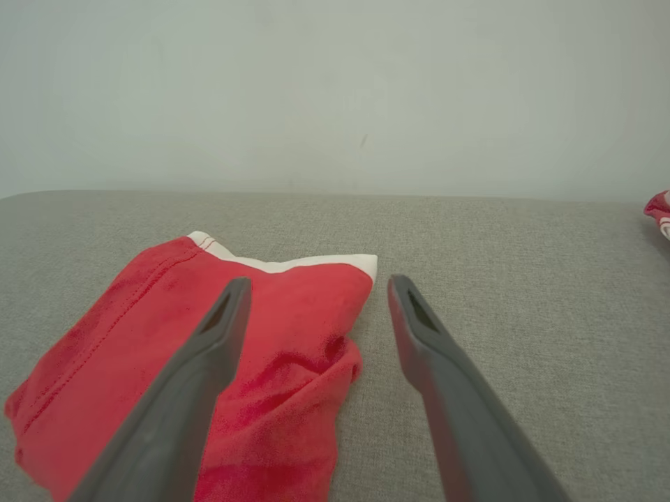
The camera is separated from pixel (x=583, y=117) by 41 cm.
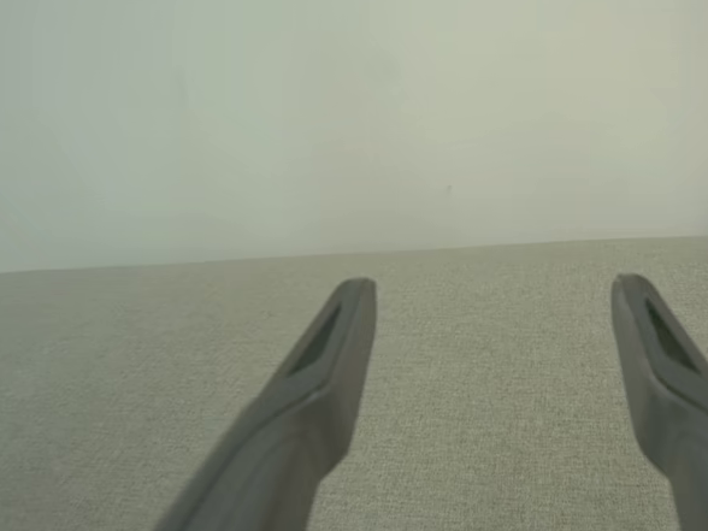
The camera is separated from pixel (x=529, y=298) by 39 cm.
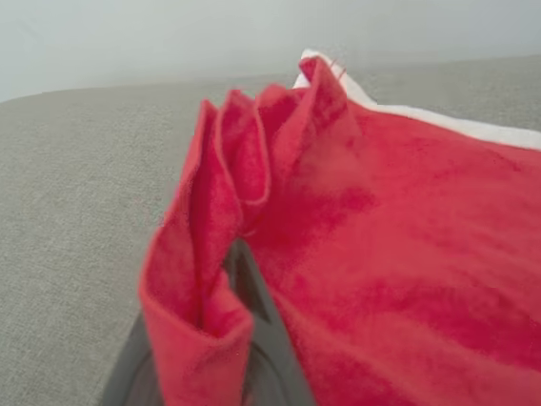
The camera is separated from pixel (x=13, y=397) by 21 cm.
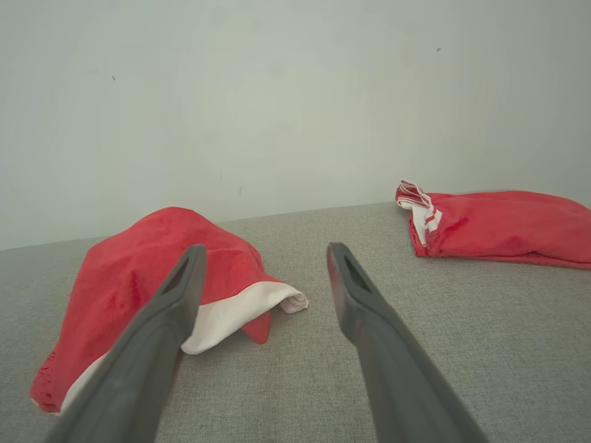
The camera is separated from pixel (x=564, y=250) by 28 cm.
